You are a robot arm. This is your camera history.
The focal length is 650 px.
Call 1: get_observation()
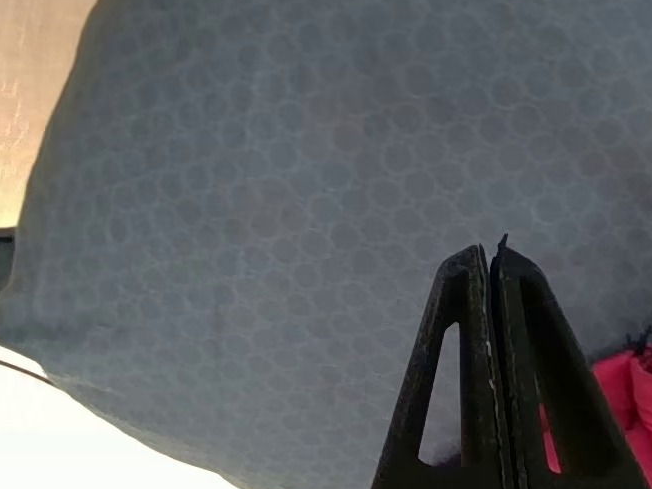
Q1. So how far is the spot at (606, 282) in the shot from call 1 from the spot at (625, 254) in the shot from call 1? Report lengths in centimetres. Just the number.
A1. 0.8

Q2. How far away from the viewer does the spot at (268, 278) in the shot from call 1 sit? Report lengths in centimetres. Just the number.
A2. 16.3

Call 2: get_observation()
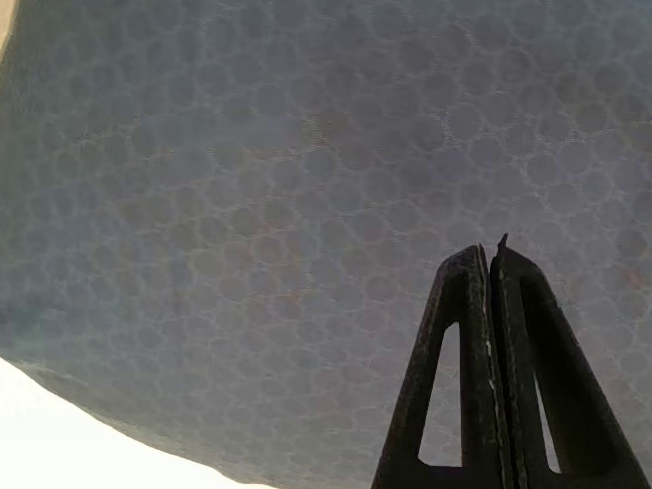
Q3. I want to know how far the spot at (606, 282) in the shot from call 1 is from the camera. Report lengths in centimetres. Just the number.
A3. 14.4

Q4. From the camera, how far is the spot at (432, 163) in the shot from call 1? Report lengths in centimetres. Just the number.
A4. 14.1

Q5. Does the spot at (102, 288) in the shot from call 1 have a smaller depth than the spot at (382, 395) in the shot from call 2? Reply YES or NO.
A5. NO.

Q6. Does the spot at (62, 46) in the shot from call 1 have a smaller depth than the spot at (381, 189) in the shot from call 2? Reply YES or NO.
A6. NO.

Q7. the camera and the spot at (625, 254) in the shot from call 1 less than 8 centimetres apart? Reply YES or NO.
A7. NO.

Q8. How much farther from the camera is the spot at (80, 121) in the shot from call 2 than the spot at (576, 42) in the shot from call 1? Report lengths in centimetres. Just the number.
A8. 2.1

